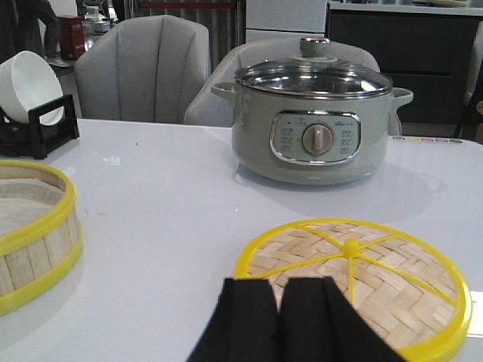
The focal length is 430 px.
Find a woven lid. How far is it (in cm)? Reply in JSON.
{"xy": [401, 284], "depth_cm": 37.3}
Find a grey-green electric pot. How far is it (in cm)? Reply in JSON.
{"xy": [312, 111], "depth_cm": 55.1}
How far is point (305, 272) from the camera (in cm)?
38.1
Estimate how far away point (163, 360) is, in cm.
32.8
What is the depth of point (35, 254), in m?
0.379
